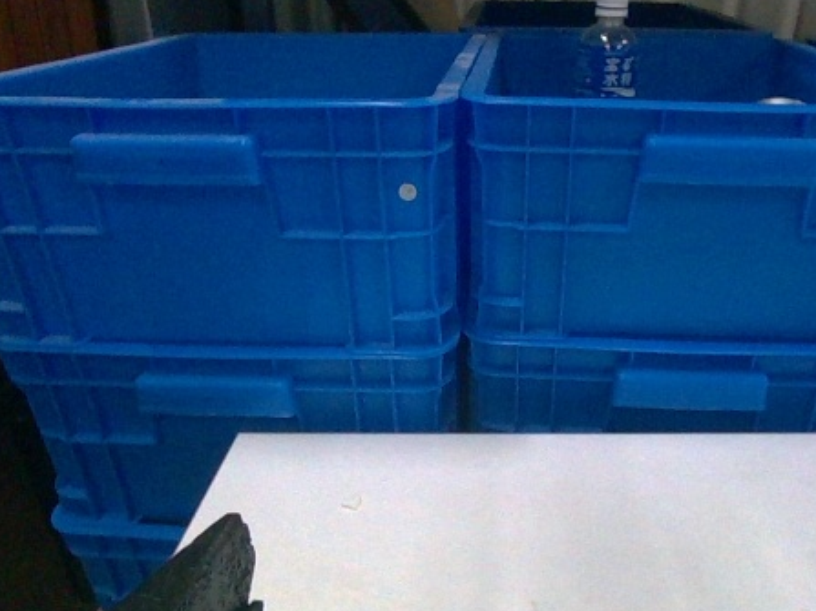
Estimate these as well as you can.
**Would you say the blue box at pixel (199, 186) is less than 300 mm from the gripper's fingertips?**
No.

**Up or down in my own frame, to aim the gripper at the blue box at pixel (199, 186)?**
Down.

